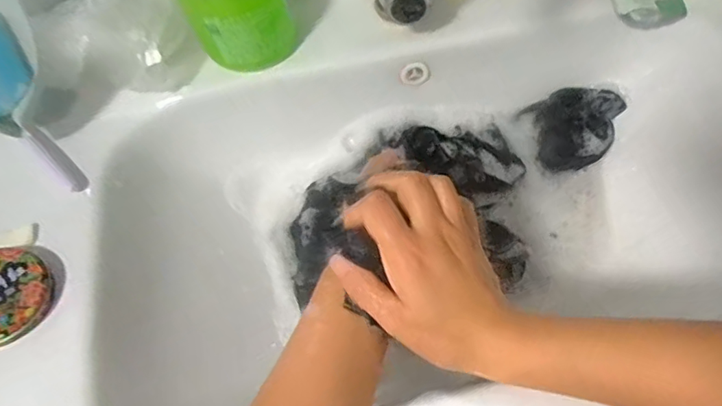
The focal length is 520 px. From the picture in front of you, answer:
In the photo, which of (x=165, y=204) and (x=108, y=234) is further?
(x=165, y=204)

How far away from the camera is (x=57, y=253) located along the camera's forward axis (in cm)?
43.8

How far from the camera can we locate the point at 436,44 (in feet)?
1.667

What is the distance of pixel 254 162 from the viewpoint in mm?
539

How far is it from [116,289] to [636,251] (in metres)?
0.434

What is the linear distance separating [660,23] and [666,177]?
144 millimetres

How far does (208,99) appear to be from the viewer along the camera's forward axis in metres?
0.510

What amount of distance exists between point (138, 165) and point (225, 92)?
0.099 m

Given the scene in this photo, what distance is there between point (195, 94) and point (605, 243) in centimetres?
39.9

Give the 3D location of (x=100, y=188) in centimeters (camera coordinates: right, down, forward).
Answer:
(-20.3, -0.9, 45.8)

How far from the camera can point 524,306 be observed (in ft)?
1.444

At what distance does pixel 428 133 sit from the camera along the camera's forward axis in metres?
0.523

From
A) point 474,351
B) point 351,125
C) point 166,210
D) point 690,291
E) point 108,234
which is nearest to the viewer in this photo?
point 474,351

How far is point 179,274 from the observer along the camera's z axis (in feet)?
1.549

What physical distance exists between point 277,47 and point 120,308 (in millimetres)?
246

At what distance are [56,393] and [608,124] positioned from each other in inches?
20.63

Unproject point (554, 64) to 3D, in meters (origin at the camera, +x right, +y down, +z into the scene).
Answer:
(0.204, -0.146, 0.535)

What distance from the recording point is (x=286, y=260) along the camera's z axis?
49.7cm

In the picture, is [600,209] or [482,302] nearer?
[482,302]

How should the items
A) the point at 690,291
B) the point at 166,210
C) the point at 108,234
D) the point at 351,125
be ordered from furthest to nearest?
the point at 351,125 → the point at 166,210 → the point at 108,234 → the point at 690,291

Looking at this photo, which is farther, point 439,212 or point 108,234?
point 108,234

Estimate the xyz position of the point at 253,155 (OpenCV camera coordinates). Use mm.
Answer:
(-101, -44, 537)

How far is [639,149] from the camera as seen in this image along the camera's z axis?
492 mm
